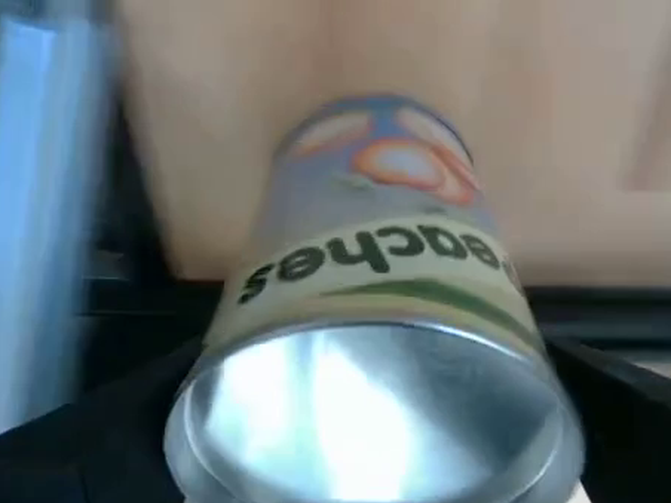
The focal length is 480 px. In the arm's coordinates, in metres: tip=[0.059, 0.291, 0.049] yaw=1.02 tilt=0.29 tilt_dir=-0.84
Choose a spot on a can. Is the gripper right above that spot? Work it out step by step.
Can: at (374, 417)
Going straight down, the gripper lands at: (389, 350)
Offset right in the picture ≈ -0.002 m
Offset up in the picture ≈ 0.008 m (measured parallel to the ground, though from here the point appears below the landing spot)
Picture right, in the arm's axes = (cos(yaw), sin(yaw)) = (cos(1.02), sin(1.02)) = (0.523, 0.852)
Picture up, in the arm's axes = (-sin(yaw), cos(yaw)) = (-0.852, 0.523)
Move = offset right · picture right + offset up · picture up = -0.002 · (0.523, 0.852) + 0.008 · (-0.852, 0.523) = (-0.008, 0.002) m
Target = tip + move = (0.059, 0.291) + (-0.008, 0.002) = (0.051, 0.293) m
Distance to move = √((-0.008)² + 0.002²) = 0.008 m
Lined up (within 0.02 m)? 0.008 < 0.02, so yes
